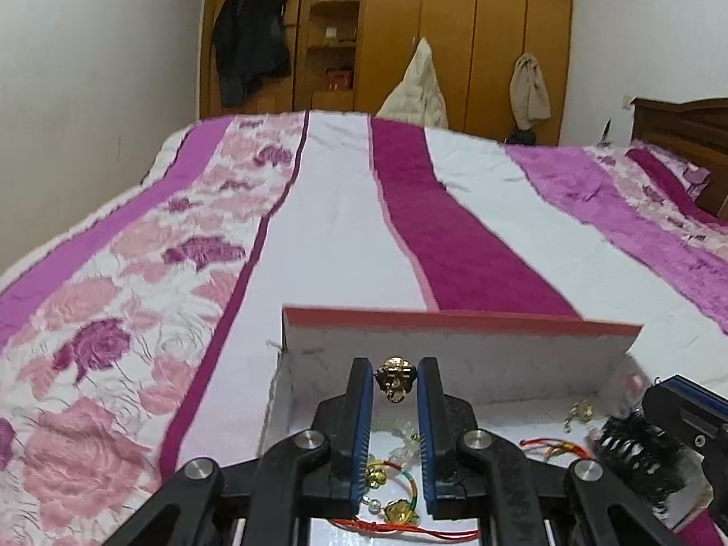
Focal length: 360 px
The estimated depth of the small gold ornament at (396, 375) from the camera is 12.1 centimeters.
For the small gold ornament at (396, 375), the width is 1.4 centimeters.
